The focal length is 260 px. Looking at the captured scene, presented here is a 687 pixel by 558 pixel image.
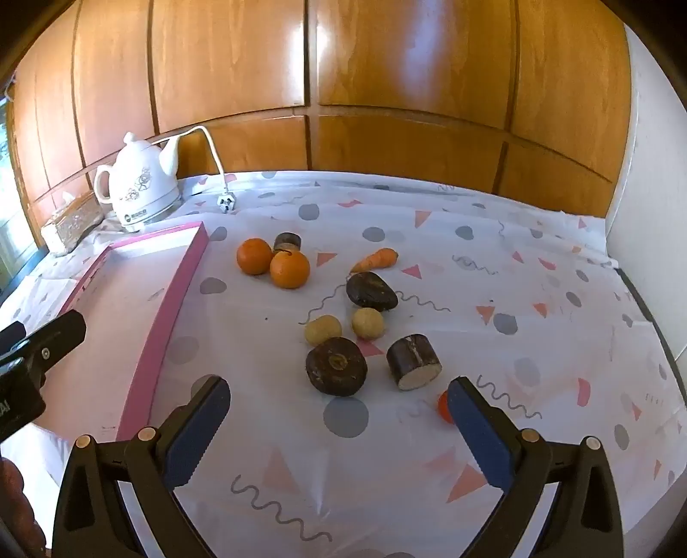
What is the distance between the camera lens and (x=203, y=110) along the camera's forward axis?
1.293 feet

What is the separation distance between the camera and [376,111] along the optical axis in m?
0.389

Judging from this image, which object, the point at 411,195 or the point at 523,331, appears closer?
the point at 523,331

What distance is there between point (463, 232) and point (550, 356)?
22.0 centimetres

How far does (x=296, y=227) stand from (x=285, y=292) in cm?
13.2

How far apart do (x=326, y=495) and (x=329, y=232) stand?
0.991 feet

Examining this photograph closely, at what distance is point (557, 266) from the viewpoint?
1.031 feet

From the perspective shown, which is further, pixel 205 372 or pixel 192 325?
pixel 192 325

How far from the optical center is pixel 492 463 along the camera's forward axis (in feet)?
0.205

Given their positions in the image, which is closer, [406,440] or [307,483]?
[307,483]

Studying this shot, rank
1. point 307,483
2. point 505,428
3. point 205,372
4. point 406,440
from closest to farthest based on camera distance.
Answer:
point 505,428
point 307,483
point 406,440
point 205,372

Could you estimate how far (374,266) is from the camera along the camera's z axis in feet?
0.945

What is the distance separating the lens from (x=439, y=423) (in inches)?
6.33

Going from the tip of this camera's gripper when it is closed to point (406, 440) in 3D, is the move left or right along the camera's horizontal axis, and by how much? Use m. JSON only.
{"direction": "right", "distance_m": 0.044}

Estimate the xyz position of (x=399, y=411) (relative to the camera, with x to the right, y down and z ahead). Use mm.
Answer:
(43, 78, 169)

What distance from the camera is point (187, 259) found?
0.258m

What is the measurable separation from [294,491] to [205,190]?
0.554 meters

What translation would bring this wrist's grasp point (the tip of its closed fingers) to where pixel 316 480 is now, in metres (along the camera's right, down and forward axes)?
(-0.014, 0.072, 0.003)

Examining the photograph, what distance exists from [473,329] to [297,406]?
173 mm

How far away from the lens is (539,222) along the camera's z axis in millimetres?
407

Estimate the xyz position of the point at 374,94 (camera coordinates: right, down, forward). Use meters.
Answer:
(0.065, -0.365, 0.364)

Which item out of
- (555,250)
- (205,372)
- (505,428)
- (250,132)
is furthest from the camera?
(250,132)

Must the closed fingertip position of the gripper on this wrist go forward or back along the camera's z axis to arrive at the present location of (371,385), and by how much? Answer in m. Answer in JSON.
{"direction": "forward", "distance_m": 0.056}

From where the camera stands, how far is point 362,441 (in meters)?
0.153

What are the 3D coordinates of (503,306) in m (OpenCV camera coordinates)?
(0.181, 0.008, 0.250)

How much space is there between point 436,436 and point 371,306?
12.0 cm

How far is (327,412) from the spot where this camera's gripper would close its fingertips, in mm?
56
